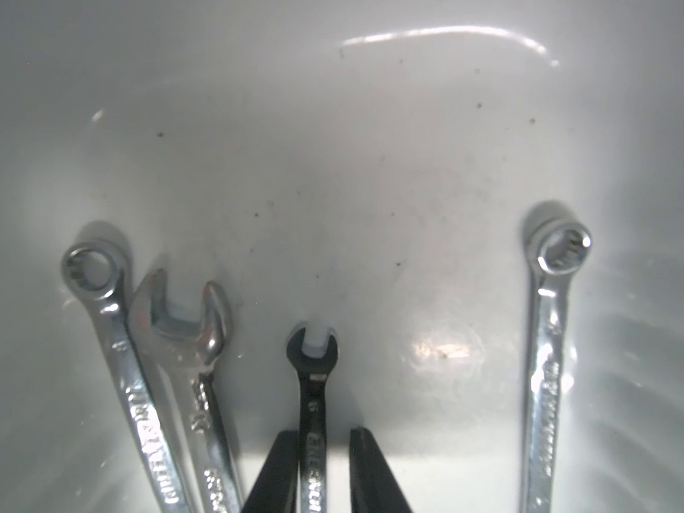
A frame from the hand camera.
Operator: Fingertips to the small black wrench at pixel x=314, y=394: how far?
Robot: 0.7 inches
